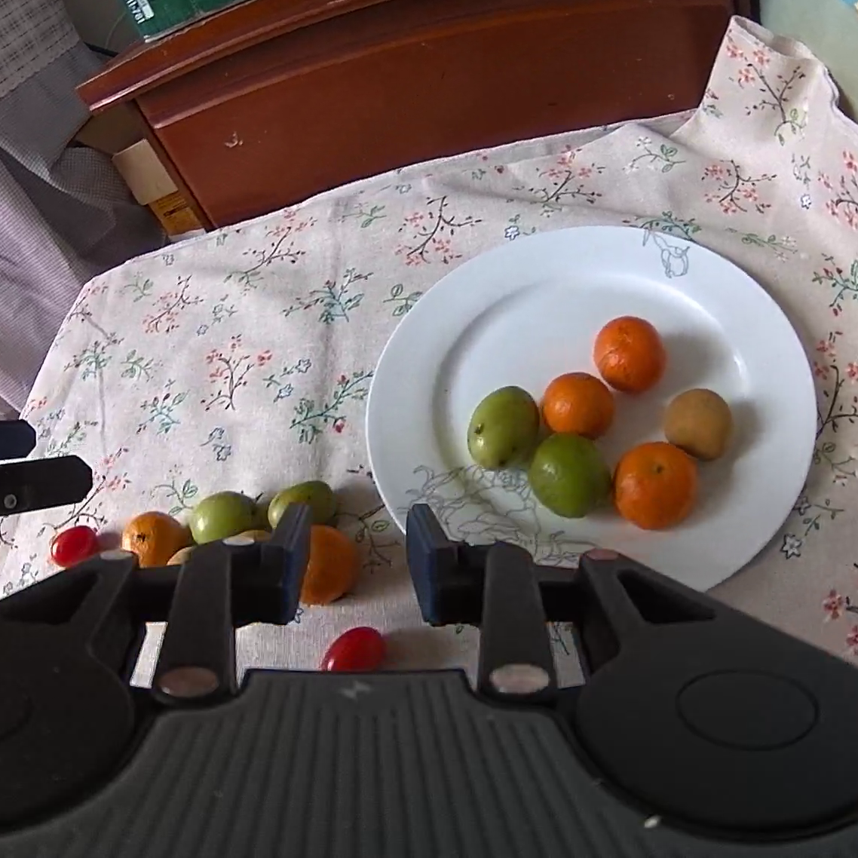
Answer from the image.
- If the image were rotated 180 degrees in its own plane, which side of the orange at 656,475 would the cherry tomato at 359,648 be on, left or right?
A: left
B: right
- B: right
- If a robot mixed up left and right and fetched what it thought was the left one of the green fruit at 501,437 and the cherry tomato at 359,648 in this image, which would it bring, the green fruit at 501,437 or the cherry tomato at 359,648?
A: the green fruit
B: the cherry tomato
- A: the green fruit
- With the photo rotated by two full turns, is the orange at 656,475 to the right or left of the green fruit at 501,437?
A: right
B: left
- A: right
